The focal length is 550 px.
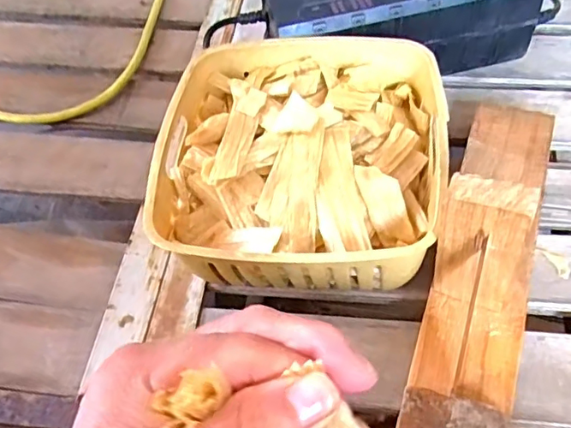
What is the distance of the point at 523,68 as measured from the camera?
475 millimetres

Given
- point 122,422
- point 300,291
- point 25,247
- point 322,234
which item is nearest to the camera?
point 122,422

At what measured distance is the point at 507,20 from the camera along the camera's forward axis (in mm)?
439

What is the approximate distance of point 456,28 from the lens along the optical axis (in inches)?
17.06

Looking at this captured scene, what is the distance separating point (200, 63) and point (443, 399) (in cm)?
28.1

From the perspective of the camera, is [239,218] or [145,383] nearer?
[145,383]

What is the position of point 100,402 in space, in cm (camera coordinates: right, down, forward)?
(-6.0, 6.2, 18.0)

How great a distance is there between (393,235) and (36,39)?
1.450 feet

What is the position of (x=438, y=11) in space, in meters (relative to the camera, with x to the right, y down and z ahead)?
(0.118, -0.156, 0.417)

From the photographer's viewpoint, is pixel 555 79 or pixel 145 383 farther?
pixel 555 79

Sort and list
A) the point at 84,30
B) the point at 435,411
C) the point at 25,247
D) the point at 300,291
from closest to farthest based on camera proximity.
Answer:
the point at 435,411 < the point at 300,291 < the point at 25,247 < the point at 84,30

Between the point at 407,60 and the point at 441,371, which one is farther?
the point at 407,60

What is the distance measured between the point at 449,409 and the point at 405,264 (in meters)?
0.084

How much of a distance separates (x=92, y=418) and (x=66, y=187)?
1.019 feet

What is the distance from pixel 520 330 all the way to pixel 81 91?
424mm

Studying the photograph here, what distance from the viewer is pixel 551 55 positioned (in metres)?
0.477

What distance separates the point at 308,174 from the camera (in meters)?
0.344

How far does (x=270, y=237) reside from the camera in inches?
12.95

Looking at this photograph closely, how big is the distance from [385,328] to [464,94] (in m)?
0.225

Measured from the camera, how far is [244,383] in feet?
0.599

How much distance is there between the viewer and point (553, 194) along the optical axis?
0.401m

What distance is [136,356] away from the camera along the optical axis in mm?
185

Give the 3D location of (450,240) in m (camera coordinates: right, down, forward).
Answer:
(0.089, 0.015, 0.293)
